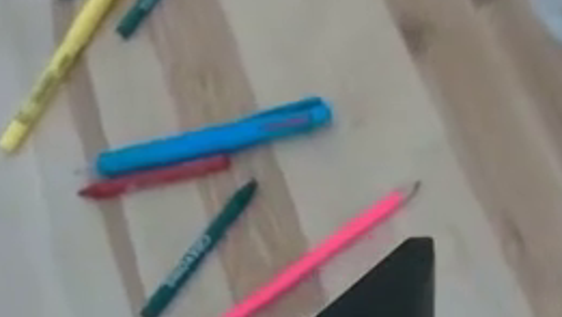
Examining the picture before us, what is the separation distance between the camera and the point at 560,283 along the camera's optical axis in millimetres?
307

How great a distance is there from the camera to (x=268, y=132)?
0.382 metres

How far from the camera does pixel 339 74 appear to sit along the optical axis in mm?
387

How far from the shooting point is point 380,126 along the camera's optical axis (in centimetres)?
36.8

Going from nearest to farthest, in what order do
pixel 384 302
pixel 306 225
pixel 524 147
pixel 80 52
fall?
pixel 384 302 → pixel 524 147 → pixel 306 225 → pixel 80 52

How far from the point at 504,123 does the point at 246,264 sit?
15.0 centimetres

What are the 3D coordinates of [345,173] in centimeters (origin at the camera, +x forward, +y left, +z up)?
(36.7, -3.5, -0.8)

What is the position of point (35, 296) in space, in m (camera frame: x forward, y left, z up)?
(0.413, 0.127, -0.074)

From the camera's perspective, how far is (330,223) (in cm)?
36.1

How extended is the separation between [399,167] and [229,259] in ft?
0.328

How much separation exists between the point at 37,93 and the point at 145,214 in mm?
108

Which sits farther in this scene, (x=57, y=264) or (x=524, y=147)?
(x=57, y=264)

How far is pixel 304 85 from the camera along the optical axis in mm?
393

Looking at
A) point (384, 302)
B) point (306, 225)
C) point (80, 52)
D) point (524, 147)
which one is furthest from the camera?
point (80, 52)

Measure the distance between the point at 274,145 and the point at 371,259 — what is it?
0.085 meters

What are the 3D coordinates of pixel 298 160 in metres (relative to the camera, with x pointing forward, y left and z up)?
(0.380, -0.011, -0.001)

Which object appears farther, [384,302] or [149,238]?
[149,238]

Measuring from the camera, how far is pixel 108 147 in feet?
1.404

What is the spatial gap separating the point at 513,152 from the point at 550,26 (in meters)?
0.065

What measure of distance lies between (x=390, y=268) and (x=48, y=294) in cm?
35.0

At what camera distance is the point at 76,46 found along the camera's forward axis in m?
0.455

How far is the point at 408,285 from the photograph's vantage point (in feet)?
0.281

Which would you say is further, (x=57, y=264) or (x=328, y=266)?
(x=57, y=264)
